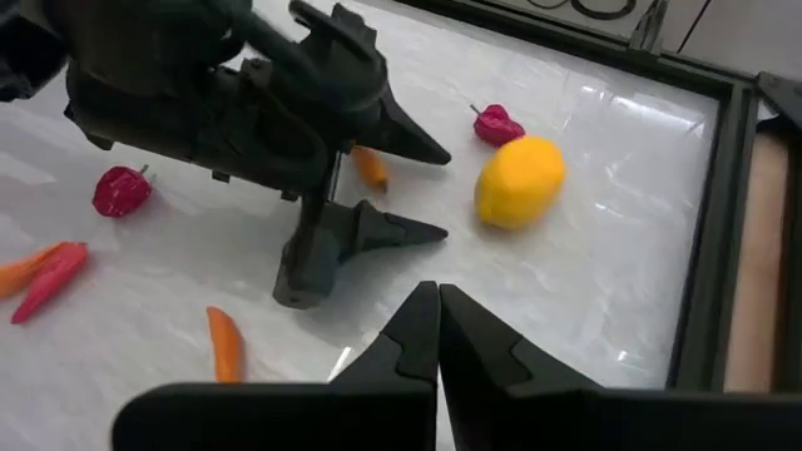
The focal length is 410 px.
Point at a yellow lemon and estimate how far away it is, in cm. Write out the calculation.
Pixel: (519, 182)
Endpoints: (497, 226), (541, 139)
Size in pixels = sqrt((541 - 497)**2 + (226 - 139)**2) = 97 px
Real size ~ 6.4 cm
Distance = focal length * real size / size in pixels = 410 * 6.4 / 97 = 27.1 cm
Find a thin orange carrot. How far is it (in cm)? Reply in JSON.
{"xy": [371, 168], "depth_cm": 29.9}
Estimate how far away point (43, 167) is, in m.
0.311
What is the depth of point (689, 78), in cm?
33.2
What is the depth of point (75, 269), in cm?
26.3
